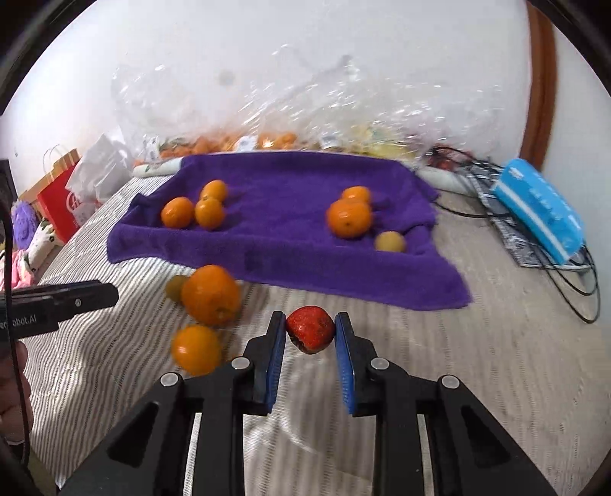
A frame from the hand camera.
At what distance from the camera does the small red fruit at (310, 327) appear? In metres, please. 0.106 metres from the camera.
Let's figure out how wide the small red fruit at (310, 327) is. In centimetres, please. Close to 2.2 centimetres.
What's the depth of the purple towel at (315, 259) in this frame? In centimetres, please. It's about 17.5 centimetres away.
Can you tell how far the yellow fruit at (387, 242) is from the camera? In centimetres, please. 19.1 centimetres.
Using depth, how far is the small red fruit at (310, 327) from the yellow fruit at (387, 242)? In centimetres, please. The distance is about 11.6 centimetres.
